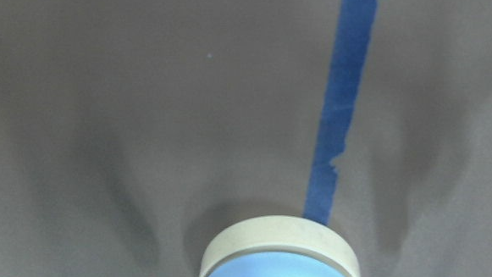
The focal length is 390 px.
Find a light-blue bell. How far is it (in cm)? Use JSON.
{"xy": [276, 271], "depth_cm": 12.6}
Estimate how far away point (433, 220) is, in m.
0.145
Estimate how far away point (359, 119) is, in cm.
12.5
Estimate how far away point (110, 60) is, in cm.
11.9
